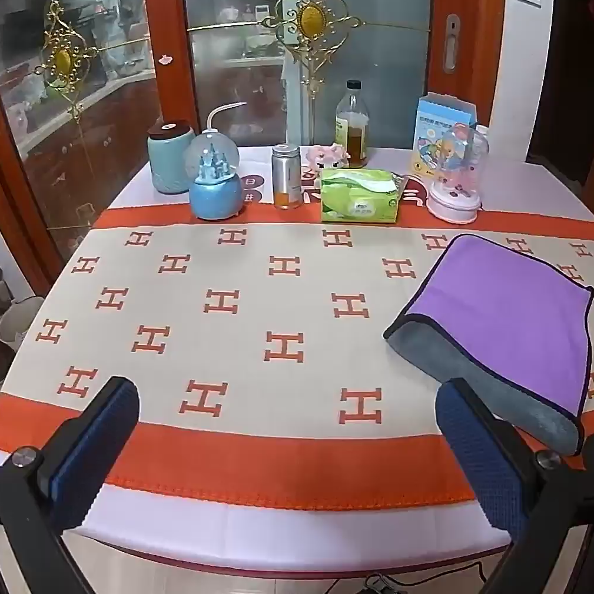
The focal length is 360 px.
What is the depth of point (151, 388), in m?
0.402
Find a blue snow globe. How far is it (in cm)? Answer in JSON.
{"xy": [218, 186], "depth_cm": 61.5}
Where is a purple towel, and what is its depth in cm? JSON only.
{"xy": [510, 316], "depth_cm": 45.0}
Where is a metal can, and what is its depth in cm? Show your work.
Pixel: (287, 175)
Endpoints: (284, 143), (288, 207)
Apparent size = sqrt((288 - 284)**2 + (207 - 143)**2) = 64 px
Physical size ~ 12.0 cm
Distance = focal length * physical size / apparent size = 360 * 12.0 / 64 = 67.5 cm
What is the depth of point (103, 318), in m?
0.485
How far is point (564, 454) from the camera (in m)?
0.288
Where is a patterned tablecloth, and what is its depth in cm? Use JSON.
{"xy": [227, 304], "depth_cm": 50.1}
